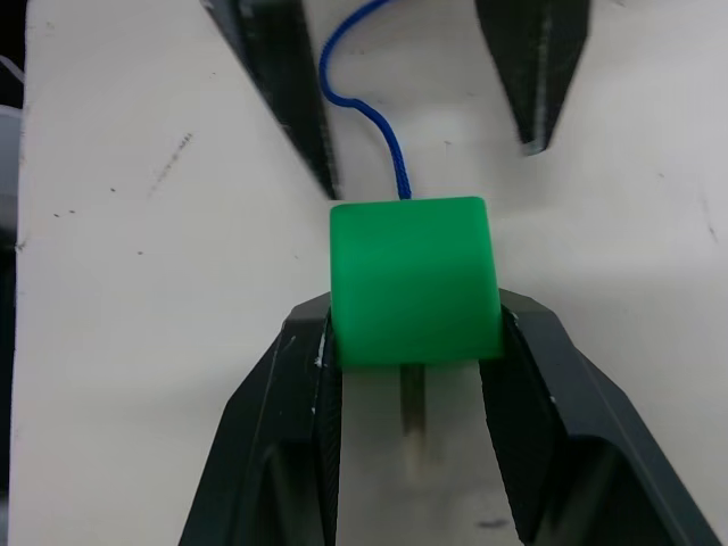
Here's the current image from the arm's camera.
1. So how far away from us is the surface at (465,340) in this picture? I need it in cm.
7.3 centimeters
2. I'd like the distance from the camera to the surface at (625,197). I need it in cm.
10.3 centimeters
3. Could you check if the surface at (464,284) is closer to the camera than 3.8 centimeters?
No
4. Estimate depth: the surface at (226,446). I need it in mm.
60 millimeters
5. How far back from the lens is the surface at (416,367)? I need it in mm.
91 millimeters
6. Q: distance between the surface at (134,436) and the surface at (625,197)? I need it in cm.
12.3 centimeters
